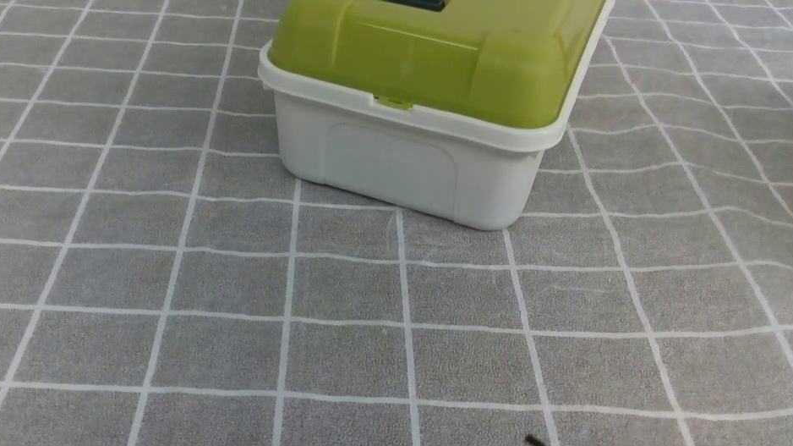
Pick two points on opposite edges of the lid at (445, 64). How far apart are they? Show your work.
Real size ≈ 13.7 cm
Edge pixels: (273, 64), (577, 64)
Size in the image = 577 - 273 = 304 px
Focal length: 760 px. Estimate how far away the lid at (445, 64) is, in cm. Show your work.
Depth = focal length × real size / size in the image = 760 × 13.7 / 304 = 34.2 cm
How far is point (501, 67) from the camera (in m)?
0.32
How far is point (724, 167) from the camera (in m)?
0.45
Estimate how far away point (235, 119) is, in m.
0.46
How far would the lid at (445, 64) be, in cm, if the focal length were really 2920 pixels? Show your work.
Depth = focal length × real size / size in the image = 2920 × 13.7 / 304 = 131.6 cm
